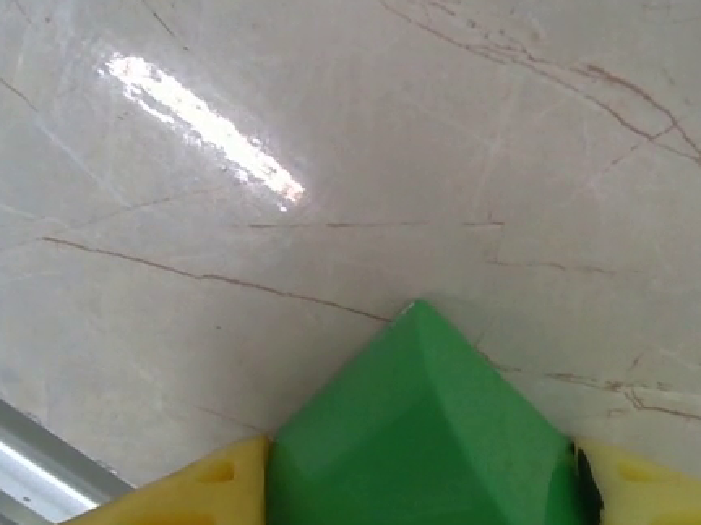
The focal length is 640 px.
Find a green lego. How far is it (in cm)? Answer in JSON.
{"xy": [424, 490], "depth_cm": 6.8}
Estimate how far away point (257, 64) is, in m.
0.077
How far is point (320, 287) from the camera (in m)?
0.086
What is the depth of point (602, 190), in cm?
7.9
